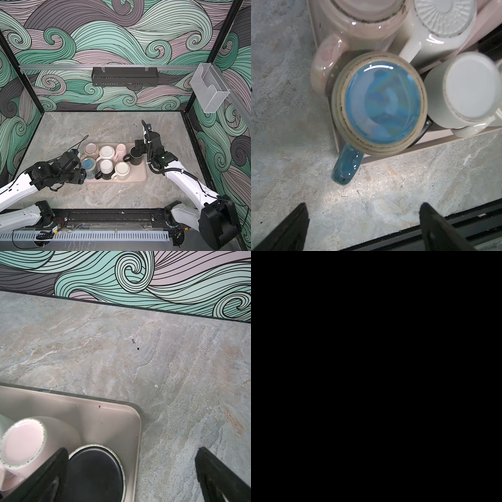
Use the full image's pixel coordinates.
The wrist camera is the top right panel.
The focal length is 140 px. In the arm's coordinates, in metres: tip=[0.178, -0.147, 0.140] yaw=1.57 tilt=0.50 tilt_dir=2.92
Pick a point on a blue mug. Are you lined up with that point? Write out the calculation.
Blue mug: at (382, 102)
Going straight down, the gripper lands at: (351, 164)
Error right in the picture ≈ 0.019 m
Error up in the picture ≈ 0.071 m
Picture right, in the arm's axes = (cos(yaw), sin(yaw)) = (cos(1.57), sin(1.57)) = (0.001, 1.000)
Picture up, in the arm's axes = (-sin(yaw), cos(yaw)) = (-1.000, 0.001)
Move = error right × picture right + error up × picture up = 0.019 × (0.001, 1.000) + 0.071 × (-1.000, 0.001) = (-0.071, 0.019) m
Target = tip + move = (0.178, -0.147) + (-0.071, 0.019) = (0.107, -0.128) m
Distance to move = √((-0.071)² + 0.019²) = 0.073 m
Lined up (within 0.02 m)? 0.073 ≥ 0.02, so no
